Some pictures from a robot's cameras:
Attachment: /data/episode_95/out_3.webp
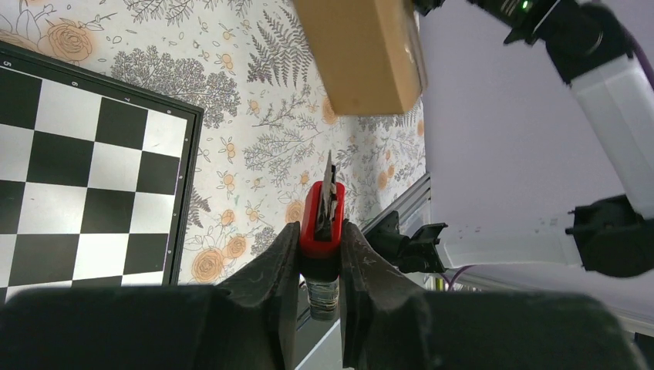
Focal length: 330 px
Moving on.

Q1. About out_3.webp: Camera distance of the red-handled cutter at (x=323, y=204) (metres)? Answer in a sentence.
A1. The red-handled cutter at (x=323, y=204) sits about 0.123 m away.

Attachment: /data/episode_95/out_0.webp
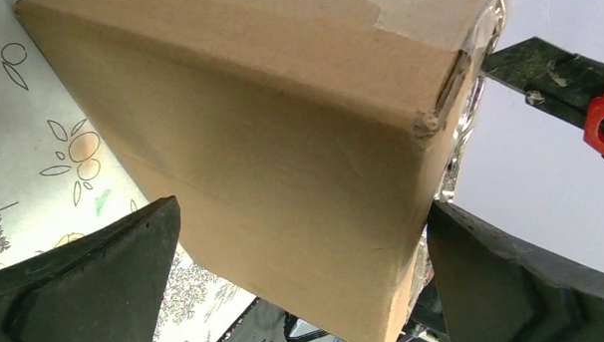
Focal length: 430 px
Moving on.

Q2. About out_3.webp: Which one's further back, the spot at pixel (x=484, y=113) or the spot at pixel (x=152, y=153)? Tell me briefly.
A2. the spot at pixel (x=484, y=113)

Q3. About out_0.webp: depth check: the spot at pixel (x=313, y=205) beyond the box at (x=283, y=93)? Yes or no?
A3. yes

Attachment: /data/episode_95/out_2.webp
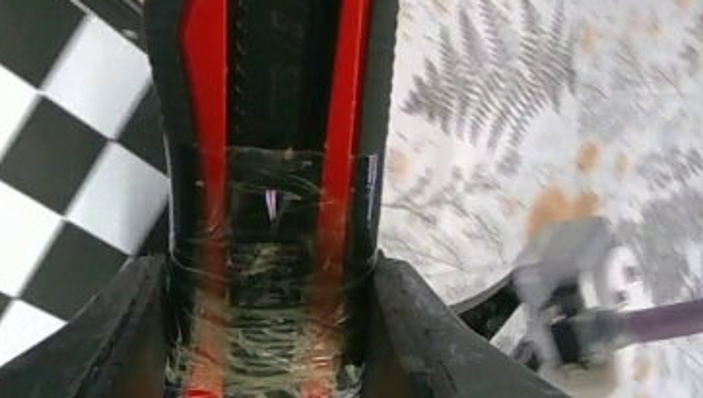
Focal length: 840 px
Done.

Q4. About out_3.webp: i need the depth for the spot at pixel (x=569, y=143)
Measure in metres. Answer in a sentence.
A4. That's 0.679 m.

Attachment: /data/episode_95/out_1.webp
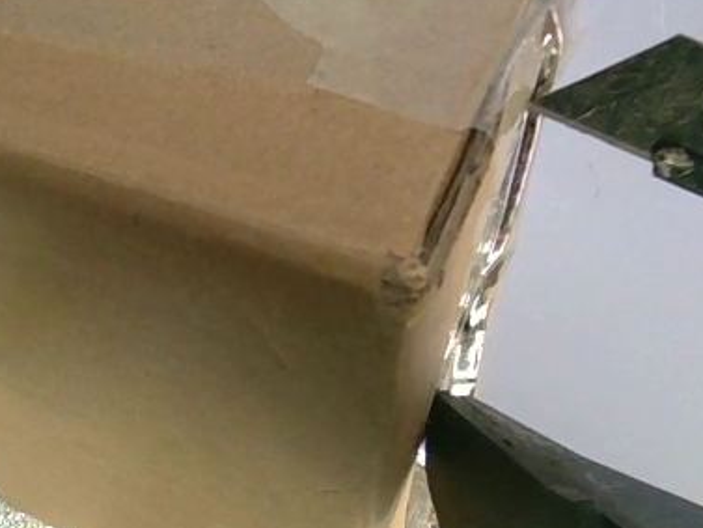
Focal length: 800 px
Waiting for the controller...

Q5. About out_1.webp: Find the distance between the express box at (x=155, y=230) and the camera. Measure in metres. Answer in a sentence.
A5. Its depth is about 0.083 m.

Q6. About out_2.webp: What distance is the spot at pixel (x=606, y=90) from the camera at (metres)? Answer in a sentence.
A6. It's roughly 0.583 m from the lens.

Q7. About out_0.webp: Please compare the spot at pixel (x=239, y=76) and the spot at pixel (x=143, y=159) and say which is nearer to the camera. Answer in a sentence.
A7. The spot at pixel (x=239, y=76) is the nearer one.

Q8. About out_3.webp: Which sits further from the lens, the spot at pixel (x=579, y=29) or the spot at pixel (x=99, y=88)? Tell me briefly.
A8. The spot at pixel (x=579, y=29), by depth.

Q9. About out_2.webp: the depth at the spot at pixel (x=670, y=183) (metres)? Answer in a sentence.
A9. I'd estimate 0.669 m.

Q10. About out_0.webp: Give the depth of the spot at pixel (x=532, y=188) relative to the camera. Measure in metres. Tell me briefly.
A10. About 0.674 m.

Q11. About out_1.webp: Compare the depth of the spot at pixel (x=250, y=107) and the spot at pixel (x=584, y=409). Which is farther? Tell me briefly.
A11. Farther: the spot at pixel (x=584, y=409)

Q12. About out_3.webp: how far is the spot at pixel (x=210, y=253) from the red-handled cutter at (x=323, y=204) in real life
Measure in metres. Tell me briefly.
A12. ~0.286 m

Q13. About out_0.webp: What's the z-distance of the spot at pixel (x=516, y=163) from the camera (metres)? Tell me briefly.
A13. About 0.669 m from the camera.

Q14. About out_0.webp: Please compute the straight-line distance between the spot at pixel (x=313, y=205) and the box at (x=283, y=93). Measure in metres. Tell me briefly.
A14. Just about 0.040 m.

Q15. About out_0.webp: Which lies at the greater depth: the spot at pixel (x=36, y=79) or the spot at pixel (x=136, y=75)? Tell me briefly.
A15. Probably the spot at pixel (x=36, y=79).

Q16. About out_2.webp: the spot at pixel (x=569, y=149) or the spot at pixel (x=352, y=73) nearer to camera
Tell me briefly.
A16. The spot at pixel (x=352, y=73), I think.

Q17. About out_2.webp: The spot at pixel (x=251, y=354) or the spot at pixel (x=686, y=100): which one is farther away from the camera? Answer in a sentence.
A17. The spot at pixel (x=686, y=100) is further.

